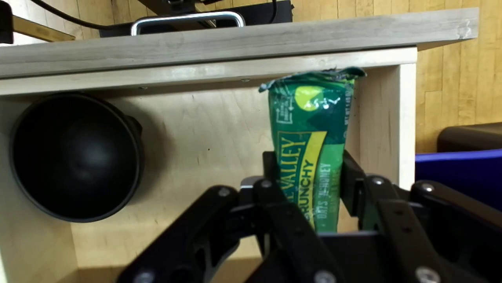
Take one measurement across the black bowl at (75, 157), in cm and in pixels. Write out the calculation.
Physical size ≈ 12.1 cm
Edges: (11, 141), (140, 175)
Apparent size = sqrt((140 - 11)^2 + (175 - 141)^2) = 133 px
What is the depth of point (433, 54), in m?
0.97
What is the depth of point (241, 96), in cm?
31.2
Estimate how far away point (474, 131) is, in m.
0.88
